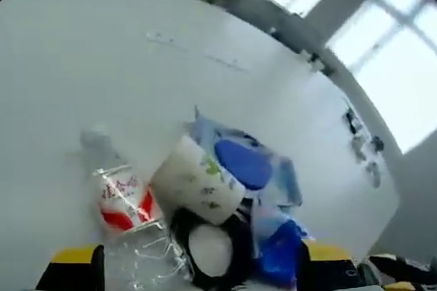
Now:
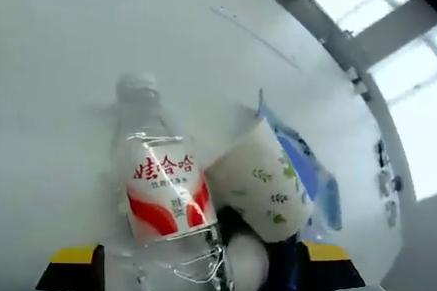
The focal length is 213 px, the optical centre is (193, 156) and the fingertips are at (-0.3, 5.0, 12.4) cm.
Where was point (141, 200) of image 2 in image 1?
[109, 212]
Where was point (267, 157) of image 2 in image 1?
[189, 163]
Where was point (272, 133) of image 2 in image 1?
[196, 142]
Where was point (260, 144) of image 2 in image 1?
[182, 155]
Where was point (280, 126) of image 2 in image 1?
[223, 129]
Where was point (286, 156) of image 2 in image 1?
[209, 158]
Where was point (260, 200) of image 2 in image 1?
[194, 195]
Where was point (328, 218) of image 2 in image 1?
[287, 196]
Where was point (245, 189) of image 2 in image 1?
[181, 189]
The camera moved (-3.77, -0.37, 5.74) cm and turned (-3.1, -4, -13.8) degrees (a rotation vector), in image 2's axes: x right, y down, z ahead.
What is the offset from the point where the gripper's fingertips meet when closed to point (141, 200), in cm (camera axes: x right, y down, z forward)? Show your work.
In image 1: (109, 212)
Lens distortion: too large to triangulate
Depth ≈ 10.3 cm
Right of the camera = (x − centre x) × depth / focal length = (141 − 193) × 10.3 / 213 = -2.5 cm
Down from the camera = (y − centre y) × depth / focal length = (200 − 156) × 10.3 / 213 = 2.1 cm
Offset = (right, down, depth) − fingertips = (-2.5, 2.1, 10.3) − (-0.3, 5.0, 12.4) = (-2.2, -2.9, -2.1) cm
Would closing now pinch that exact spot? no
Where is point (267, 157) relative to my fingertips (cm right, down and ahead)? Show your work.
In image 1: (189, 163)
Lens distortion: small
Corrected for the turn = (189, 163) rotated by (3.1, 4, 13.8) degrees = (204, 152)
Disparity in x = 204 − 267 = -63 px
Pixels from centre = 204 − 193 = 11 px
Depth = (focal length × move right − pixels from centre × move ahead) / disparity = (213 × (-3.77) − 11 × 5.74) / (-63) = (-803.01 − 63.14) / (-63) = -866.15 / (-63) = 13.7 cm
Right of the camera = (x − centre x) × depth / focal length = (267 − 193) × 13.7 / 213 = 4.8 cm
Down from the camera = (y − centre y) × depth / focal length = (157 − 156) × 13.7 / 213 = 0.1 cm
Offset = (right, down, depth) − fingertips = (4.8, 0.1, 13.7) − (-0.3, 5.0, 12.4) = (5.1, -4.9, 1.3) cm
Would closing now pinch that exact spot? no
